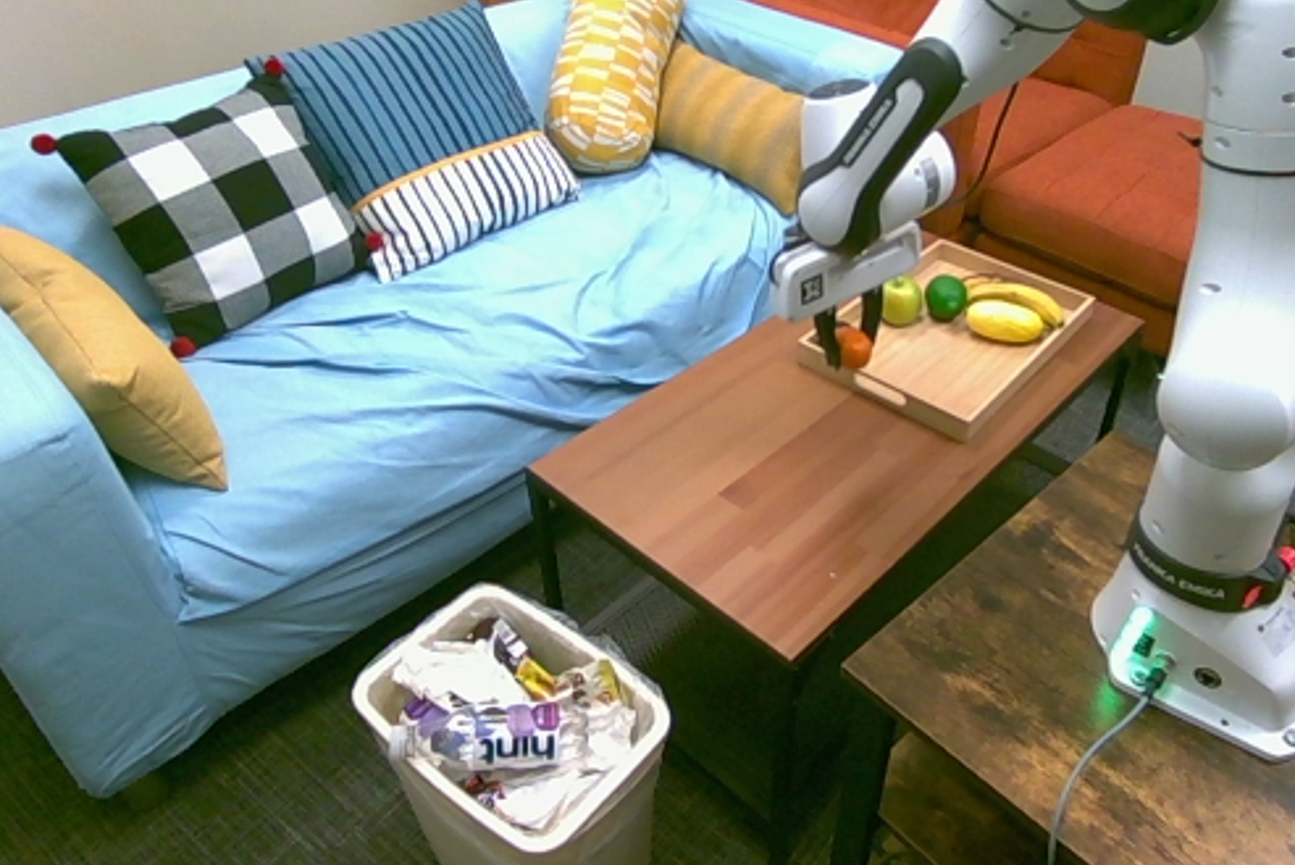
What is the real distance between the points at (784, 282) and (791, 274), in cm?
1.3
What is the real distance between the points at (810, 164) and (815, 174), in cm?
11.0
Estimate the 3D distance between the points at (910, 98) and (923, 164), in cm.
14.1
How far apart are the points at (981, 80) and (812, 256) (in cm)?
33.1
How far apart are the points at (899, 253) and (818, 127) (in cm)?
21.7
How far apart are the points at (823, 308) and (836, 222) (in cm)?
21.6
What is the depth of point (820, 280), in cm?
118.6
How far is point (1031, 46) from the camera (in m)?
0.864
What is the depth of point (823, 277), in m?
1.186
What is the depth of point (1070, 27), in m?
0.861
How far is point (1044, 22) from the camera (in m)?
0.847
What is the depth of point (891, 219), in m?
1.019
